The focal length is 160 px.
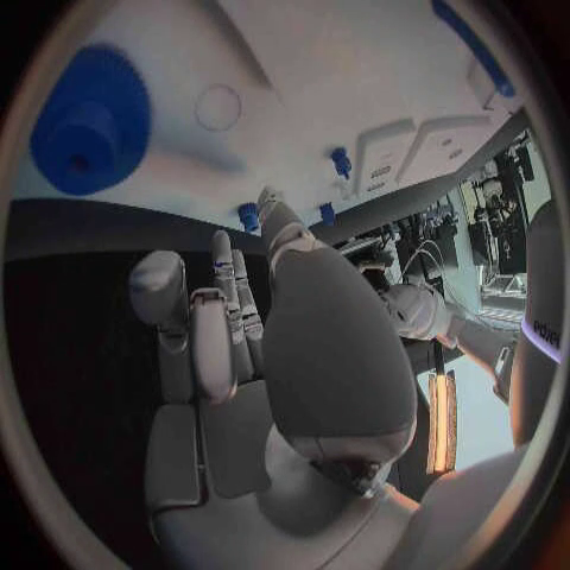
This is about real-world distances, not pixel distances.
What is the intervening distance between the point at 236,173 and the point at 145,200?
0.245 feet

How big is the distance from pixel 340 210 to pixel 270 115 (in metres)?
0.224

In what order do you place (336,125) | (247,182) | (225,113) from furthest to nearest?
(247,182)
(336,125)
(225,113)

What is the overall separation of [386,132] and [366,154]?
0.084 feet

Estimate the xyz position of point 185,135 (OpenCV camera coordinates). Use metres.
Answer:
(-0.053, -0.066, 0.064)

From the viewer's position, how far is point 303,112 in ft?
0.244

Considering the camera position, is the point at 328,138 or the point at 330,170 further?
the point at 330,170

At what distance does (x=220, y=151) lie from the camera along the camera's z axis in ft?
0.280

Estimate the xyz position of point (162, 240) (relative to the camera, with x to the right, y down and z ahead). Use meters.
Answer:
(-0.149, -0.045, 0.164)

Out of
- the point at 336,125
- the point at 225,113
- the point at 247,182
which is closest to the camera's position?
the point at 225,113

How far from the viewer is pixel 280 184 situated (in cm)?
14.5

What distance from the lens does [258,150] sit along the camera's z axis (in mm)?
96

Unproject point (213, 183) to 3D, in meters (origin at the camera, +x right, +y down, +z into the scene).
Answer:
(-0.054, -0.065, 0.111)

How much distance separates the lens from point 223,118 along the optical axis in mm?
64

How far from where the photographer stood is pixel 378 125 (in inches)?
3.48

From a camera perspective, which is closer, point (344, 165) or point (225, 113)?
point (225, 113)

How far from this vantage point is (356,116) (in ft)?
0.266

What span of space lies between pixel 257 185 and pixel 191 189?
0.191 ft

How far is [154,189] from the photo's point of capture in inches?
3.38

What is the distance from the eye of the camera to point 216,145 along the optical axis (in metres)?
0.080

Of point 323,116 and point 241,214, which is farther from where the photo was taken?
point 241,214

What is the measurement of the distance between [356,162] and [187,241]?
0.225 m

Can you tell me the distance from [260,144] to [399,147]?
5.19 inches
